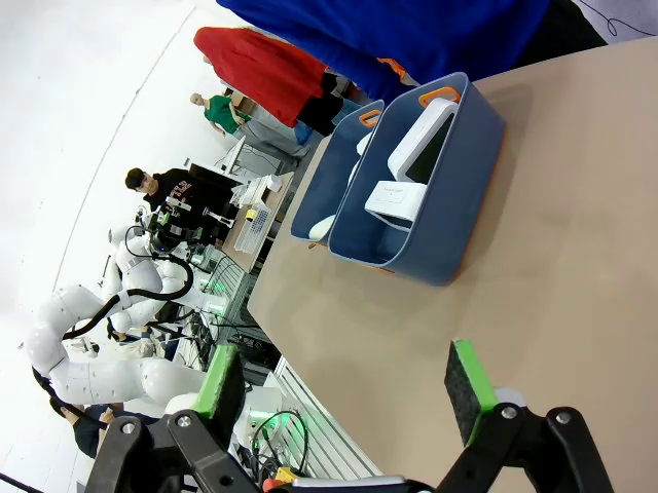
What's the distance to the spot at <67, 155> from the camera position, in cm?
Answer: approximately 313.4 centimeters
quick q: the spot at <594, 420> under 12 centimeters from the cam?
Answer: no
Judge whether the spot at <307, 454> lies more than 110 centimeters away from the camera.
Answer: no
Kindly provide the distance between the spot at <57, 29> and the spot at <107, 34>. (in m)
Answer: approximately 0.686 meters
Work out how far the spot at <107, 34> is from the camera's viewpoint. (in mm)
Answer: approximately 3284 millimeters
